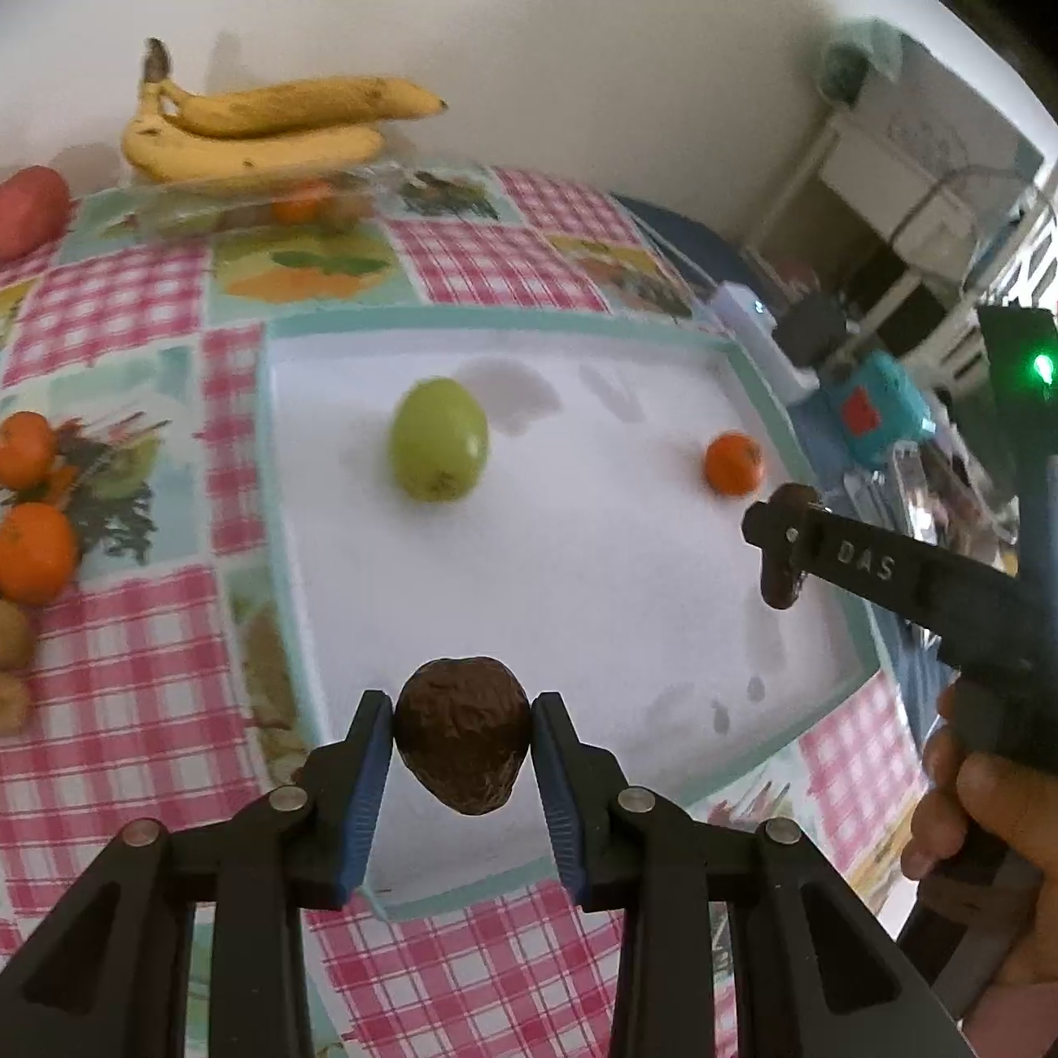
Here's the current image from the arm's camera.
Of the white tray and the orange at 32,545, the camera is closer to the orange.
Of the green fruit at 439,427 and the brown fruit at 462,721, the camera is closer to the brown fruit.
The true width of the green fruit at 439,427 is 3.7 centimetres.
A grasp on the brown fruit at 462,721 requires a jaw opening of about 3.3 centimetres.
